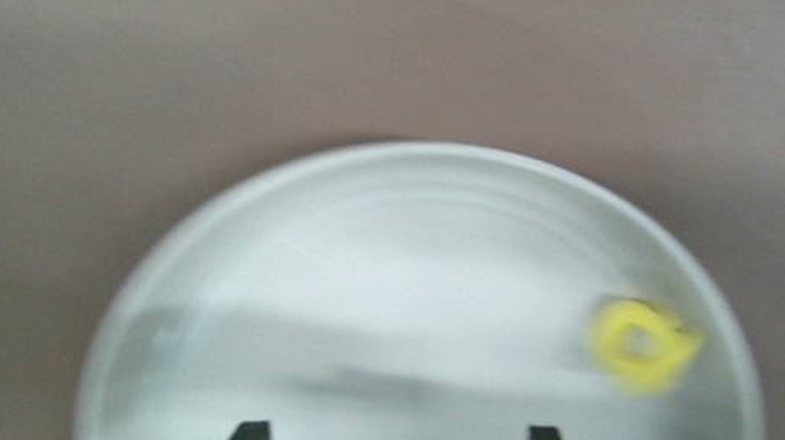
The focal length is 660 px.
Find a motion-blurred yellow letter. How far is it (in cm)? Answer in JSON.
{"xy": [645, 343], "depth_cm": 20.2}
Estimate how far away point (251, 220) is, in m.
0.179
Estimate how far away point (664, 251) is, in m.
0.181
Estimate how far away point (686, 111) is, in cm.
19.5
